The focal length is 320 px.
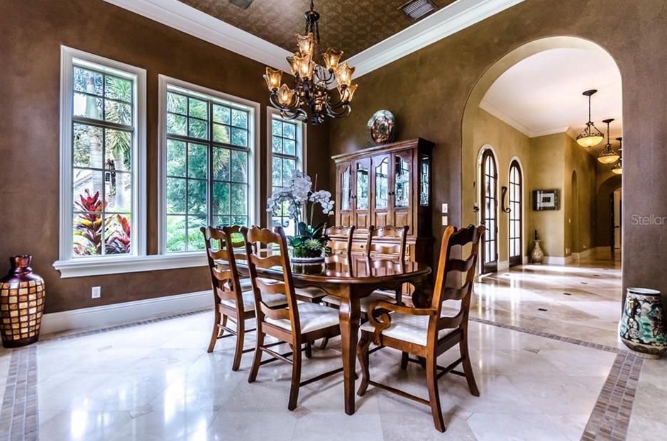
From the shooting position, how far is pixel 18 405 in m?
1.78

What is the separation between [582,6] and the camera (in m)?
3.03

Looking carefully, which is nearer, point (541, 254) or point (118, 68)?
point (118, 68)

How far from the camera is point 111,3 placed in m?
3.34

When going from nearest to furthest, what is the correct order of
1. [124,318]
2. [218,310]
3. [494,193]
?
[218,310], [124,318], [494,193]

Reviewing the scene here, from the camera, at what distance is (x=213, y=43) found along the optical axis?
4102mm

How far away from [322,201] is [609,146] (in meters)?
9.00

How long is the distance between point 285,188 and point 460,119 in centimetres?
265

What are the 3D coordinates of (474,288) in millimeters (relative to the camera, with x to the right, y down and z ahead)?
(2156, 1047, 4935)

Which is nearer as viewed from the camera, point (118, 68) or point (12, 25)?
point (12, 25)

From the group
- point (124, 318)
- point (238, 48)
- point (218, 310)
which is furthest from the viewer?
point (238, 48)

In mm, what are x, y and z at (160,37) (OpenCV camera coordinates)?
(-2004, -2118, 3686)

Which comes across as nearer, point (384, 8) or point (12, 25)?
point (12, 25)

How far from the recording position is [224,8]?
3.72 meters

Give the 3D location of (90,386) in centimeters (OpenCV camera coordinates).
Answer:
(-153, 104, 200)

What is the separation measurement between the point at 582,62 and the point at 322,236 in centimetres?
481

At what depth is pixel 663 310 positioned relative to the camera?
2.54 m

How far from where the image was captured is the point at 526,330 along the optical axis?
10.1 feet

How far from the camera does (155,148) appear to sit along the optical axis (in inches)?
144

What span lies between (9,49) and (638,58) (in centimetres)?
545

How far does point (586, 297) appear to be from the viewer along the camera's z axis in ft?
14.3

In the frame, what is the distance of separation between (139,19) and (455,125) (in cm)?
384

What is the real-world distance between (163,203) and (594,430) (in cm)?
406
